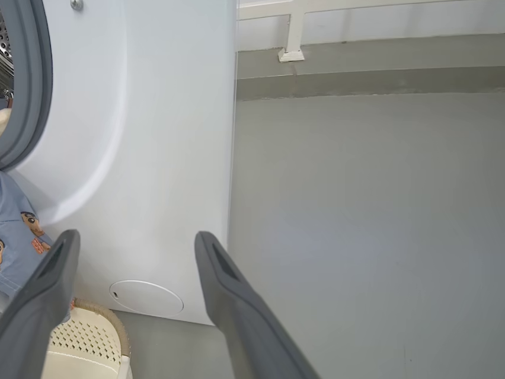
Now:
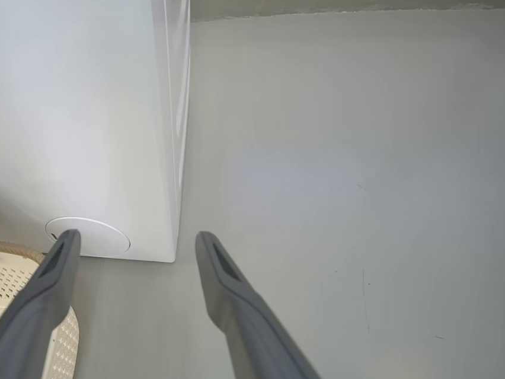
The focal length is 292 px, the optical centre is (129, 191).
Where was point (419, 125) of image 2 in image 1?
[453, 206]
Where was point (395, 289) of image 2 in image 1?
[435, 369]
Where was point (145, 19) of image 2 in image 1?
[221, 158]
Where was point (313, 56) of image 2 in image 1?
[346, 135]
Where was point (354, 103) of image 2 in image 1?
[388, 182]
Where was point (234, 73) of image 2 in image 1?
[271, 149]
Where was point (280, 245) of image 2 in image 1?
[321, 318]
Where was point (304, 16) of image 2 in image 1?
[336, 98]
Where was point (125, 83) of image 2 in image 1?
[201, 192]
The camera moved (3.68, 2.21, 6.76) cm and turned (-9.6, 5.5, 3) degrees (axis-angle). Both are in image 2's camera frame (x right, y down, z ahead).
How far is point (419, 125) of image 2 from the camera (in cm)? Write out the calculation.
Match in image 1: (453, 206)
Lens distortion: too large to triangulate
Depth by eye: about 46.0 cm
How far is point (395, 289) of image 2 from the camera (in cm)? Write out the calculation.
Match in image 1: (435, 369)
Lens distortion: too large to triangulate
Depth by eye: about 32.2 cm
